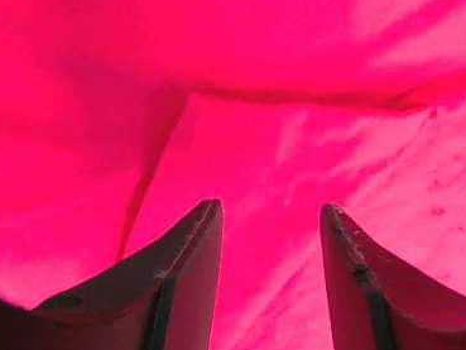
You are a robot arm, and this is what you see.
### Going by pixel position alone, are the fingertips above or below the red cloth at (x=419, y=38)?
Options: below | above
below

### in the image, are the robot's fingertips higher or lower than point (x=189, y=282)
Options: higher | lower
higher

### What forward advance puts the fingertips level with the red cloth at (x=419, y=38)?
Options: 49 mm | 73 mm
73 mm

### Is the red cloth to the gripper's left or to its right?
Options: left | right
right

